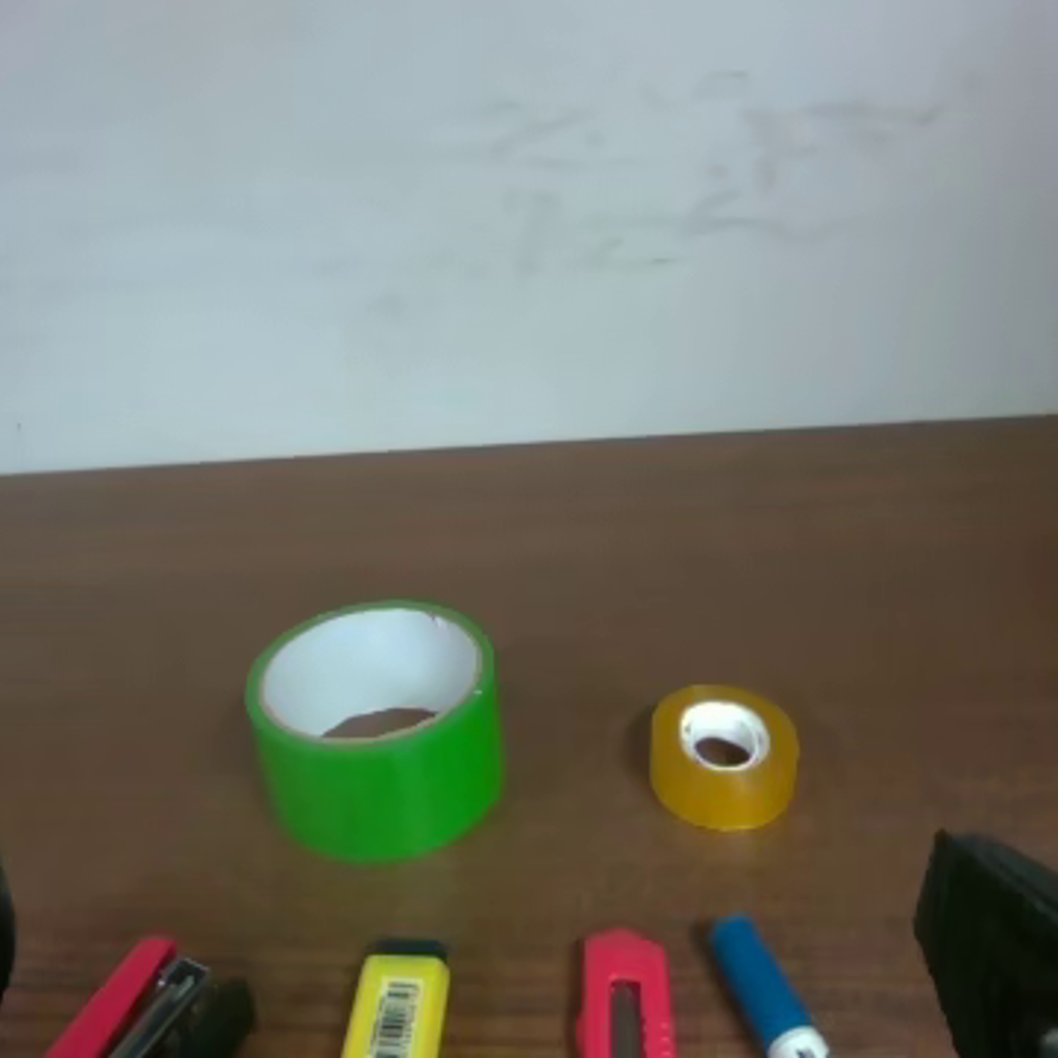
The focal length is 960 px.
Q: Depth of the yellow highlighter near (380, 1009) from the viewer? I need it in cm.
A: 26.2cm
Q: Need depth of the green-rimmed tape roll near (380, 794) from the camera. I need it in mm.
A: 314mm
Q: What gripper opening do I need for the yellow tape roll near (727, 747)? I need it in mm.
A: 50mm
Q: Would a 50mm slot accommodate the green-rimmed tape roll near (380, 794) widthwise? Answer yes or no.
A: No
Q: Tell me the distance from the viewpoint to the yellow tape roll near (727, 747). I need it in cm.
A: 35.8cm
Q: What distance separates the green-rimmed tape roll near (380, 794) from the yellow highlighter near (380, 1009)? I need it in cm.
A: 6.9cm
